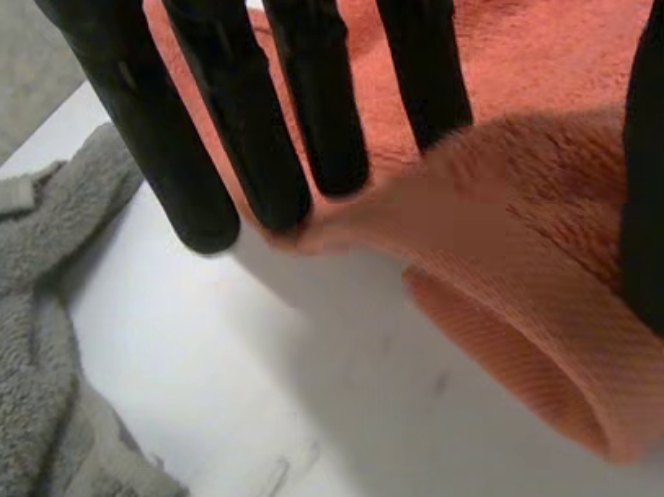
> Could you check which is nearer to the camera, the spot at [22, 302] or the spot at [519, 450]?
the spot at [519, 450]
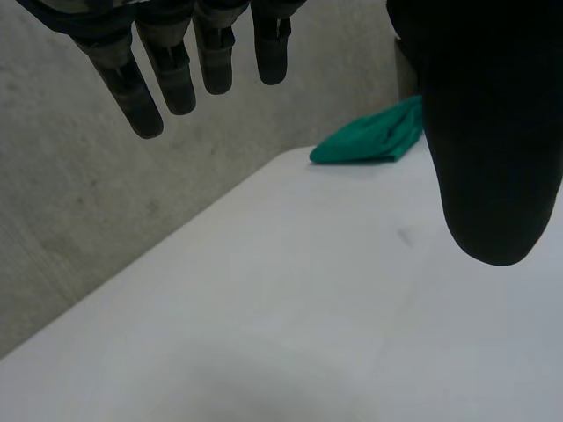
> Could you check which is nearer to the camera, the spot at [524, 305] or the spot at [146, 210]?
the spot at [524, 305]
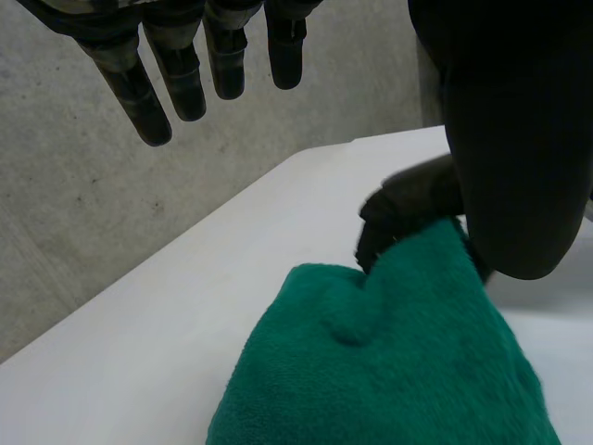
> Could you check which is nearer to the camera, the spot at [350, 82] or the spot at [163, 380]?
the spot at [163, 380]
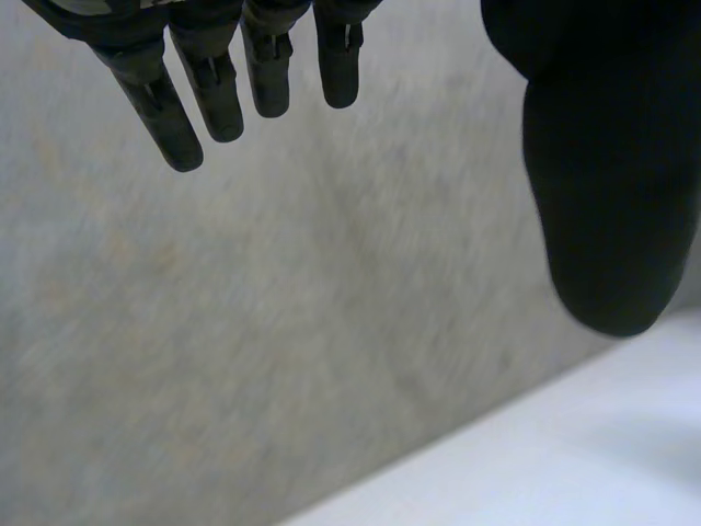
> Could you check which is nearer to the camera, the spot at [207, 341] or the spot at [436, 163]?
the spot at [207, 341]
